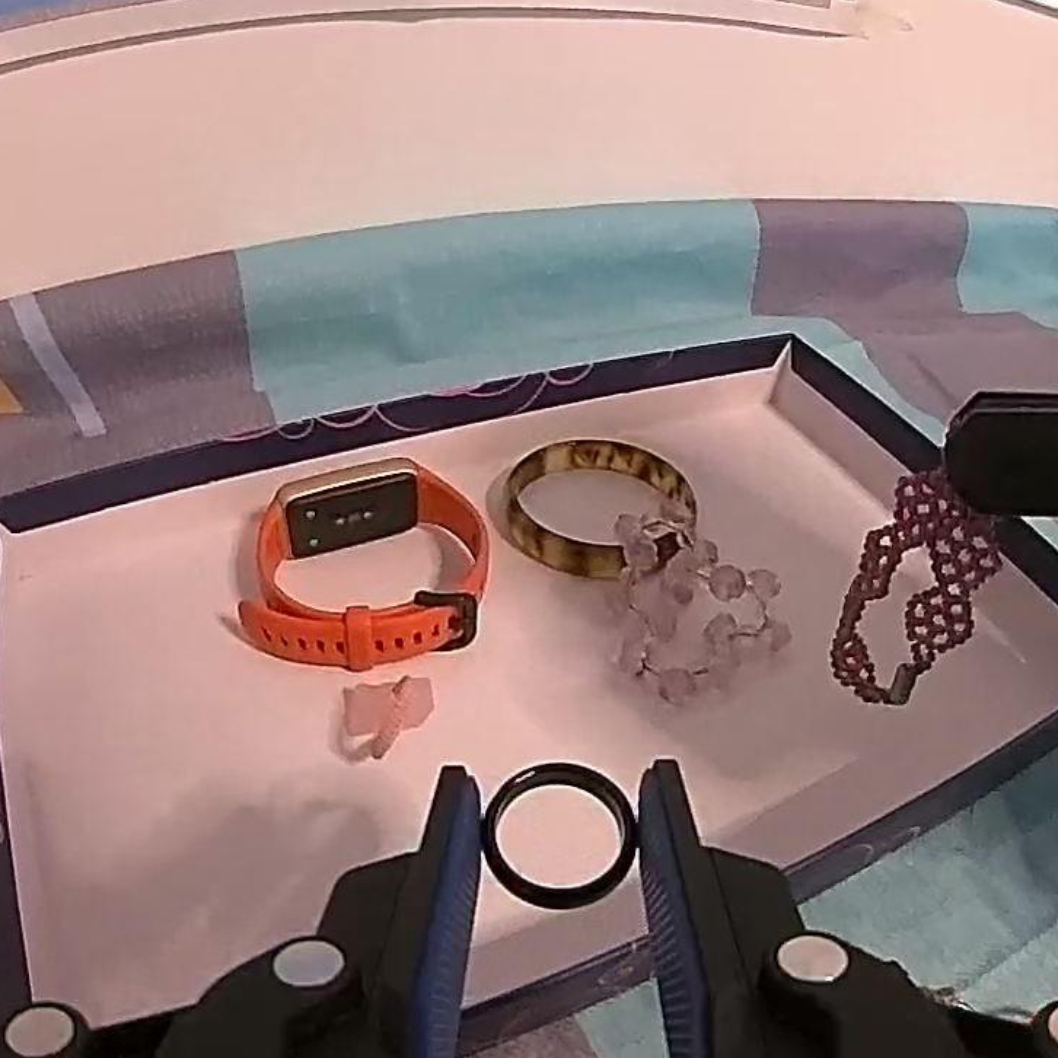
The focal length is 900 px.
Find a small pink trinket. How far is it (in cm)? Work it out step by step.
Position in the image: (379, 713)
Endpoints: (344, 726), (432, 711)
Size in pixels = √((432 − 344)² + (726 − 711)²) = 89 px
Real size ≈ 2.3 cm
Distance = focal length × real size ÷ size in pixels = 900 × 2.3 ÷ 89 = 23.3 cm
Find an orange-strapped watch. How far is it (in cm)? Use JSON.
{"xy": [346, 509], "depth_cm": 25.7}
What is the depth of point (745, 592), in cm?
26.6
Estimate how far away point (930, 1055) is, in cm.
6.2
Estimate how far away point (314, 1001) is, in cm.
7.1
